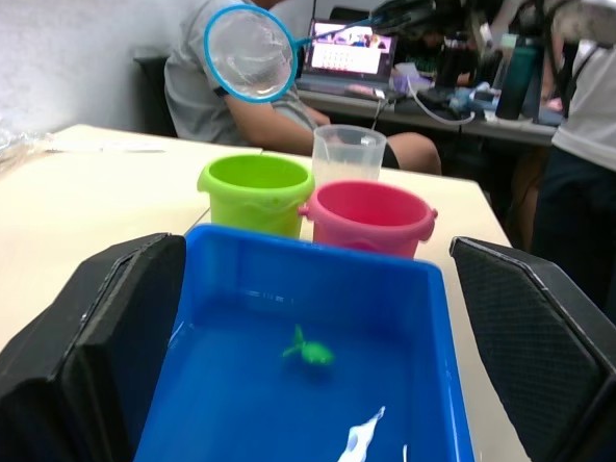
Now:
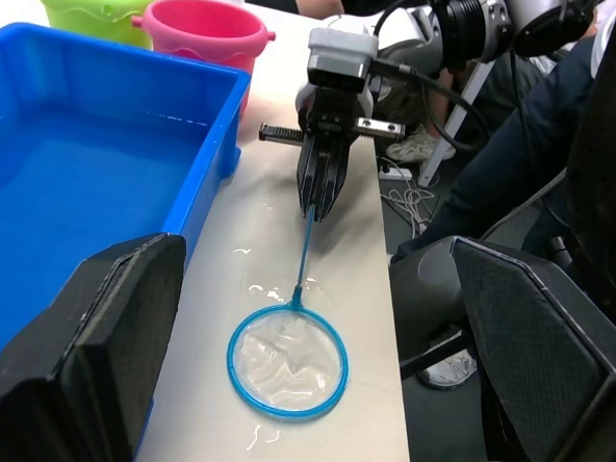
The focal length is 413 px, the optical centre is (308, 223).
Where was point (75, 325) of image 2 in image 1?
on the gripper
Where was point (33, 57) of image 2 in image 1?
[212, 257]
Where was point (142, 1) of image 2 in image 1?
[304, 190]
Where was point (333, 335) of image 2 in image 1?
out of view
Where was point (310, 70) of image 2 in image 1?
hidden
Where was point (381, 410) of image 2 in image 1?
out of view
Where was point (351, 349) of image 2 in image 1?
out of view
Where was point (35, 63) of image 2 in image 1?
[213, 262]
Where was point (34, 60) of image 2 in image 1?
[212, 260]
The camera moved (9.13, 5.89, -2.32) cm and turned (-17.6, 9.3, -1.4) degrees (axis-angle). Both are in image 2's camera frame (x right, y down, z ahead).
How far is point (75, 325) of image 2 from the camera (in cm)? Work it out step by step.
Same point in image 1: it moves with the camera, so can't triangulate
Depth ≈ 5.8 cm
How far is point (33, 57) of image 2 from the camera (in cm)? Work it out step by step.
Same point in image 1: (212, 257)
Lens distortion: small
Without the rotation = (212, 257) rotated by (17.6, -9.3, 1.4) degrees = (135, 123)
Shift in x = 135 - 33 = 102 px
Pixels from centre = 135 - 308 = -173 px
Depth = (focal length · move right - pixels from centre · move ahead) / shift = (413 · 9.13 - (-173) · (-2.32)) / 102 = (3770.69 - 401.36) / 102 = 3369.33 / 102 = 33.0 cm
